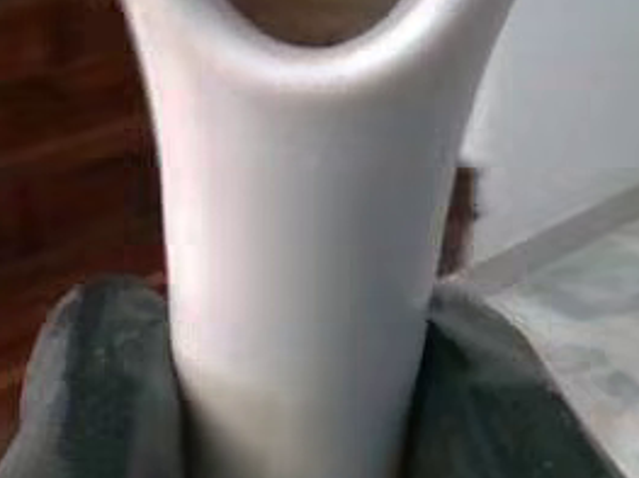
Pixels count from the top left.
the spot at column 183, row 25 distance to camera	0.060 m.
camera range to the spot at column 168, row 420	0.077 m.
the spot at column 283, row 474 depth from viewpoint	0.080 m.
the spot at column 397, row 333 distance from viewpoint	0.076 m.
